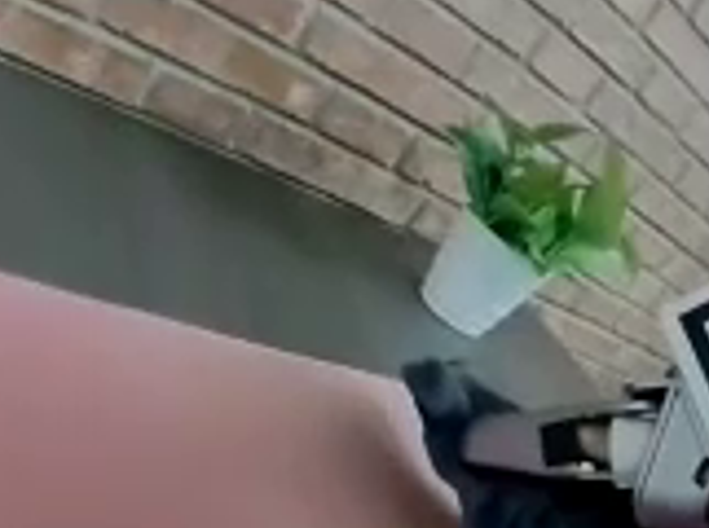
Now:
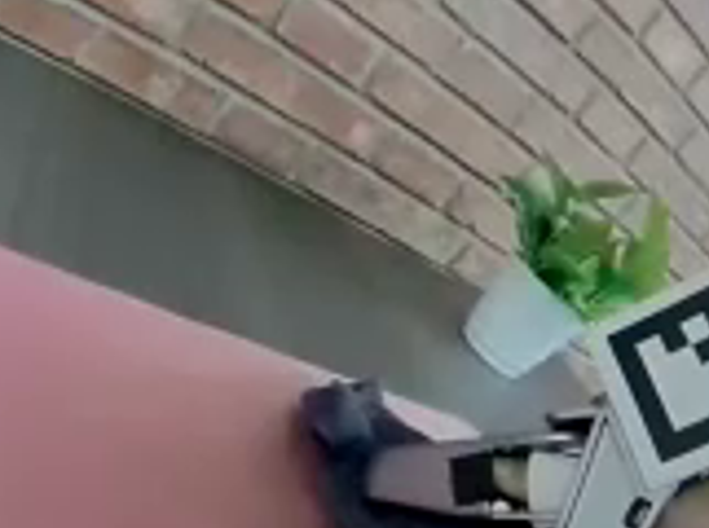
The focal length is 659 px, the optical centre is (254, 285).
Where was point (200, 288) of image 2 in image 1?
[113, 263]
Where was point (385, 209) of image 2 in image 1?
[334, 171]
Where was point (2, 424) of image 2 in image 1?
out of view
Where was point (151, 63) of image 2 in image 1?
[70, 38]
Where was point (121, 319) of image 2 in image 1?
[15, 301]
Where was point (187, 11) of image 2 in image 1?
out of view
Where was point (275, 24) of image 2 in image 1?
out of view
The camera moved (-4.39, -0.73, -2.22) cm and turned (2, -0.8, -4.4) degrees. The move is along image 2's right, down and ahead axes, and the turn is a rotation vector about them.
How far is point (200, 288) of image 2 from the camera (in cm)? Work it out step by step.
Same point in image 1: (113, 263)
Lens distortion: small
Corrected for the turn = (113, 263) rotated by (-2, 0.8, 4.4) degrees = (124, 276)
Disparity in x = 124 - 200 = -76 px
Pixels from centre = 124 - 254 = -130 px
Depth = (focal length * move right - pixels from centre * move ahead) / disparity = (659 * (-4.39) - (-130) * (-2.22)) / (-76) = (-2893.01 - 288.6) / (-76) = -3181.61 / (-76) = 41.9 cm
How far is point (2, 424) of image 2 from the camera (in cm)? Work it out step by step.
Same point in image 1: out of view, so can't triangulate
Depth by eye: about 23.5 cm
